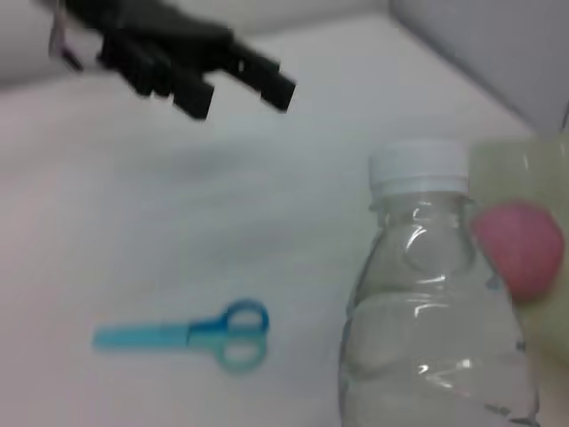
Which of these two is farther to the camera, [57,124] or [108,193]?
[57,124]

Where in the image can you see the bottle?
[436, 311]

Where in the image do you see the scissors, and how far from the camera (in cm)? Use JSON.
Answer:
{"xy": [191, 334], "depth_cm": 37.3}

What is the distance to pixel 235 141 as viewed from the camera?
567 millimetres

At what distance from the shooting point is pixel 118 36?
31.7cm

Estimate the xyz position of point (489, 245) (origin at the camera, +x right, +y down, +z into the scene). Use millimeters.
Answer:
(131, 20, 357)

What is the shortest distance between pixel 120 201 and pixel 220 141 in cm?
12.5

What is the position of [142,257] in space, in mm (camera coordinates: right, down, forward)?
(-122, 35, 444)

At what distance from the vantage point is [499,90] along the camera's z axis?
1.948 ft

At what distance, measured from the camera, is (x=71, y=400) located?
1.136ft

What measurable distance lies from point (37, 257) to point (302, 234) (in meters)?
0.222

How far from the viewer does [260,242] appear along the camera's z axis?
0.447 meters

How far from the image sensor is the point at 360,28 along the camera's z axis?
76.3 cm

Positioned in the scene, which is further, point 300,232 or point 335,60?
point 335,60

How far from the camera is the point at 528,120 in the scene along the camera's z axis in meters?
0.555

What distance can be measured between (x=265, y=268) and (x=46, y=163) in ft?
0.941

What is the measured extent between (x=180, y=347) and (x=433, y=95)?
15.91 inches

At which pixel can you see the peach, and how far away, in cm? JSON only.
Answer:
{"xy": [516, 245], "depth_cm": 34.9}

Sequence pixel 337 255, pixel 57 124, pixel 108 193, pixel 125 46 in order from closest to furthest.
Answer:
pixel 125 46, pixel 337 255, pixel 108 193, pixel 57 124

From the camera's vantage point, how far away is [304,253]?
0.433 meters
